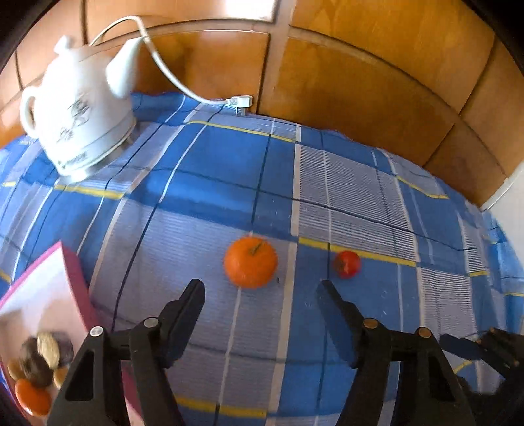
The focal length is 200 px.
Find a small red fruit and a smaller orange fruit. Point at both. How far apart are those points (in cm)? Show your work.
Small red fruit: at (346, 263), depth: about 16.3 cm
Smaller orange fruit: at (250, 259), depth: about 13.6 cm
Offset in the image plane: about 8.3 cm
Depth offset = 16.3 - 13.6 = 2.7 cm
Distance = sqrt(offset in the image plane^2 + depth offset^2) = sqrt(8.3^2 + 2.7^2) = 8.7 cm
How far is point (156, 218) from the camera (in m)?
0.170
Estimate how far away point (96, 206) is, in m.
0.166
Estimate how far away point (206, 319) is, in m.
0.138
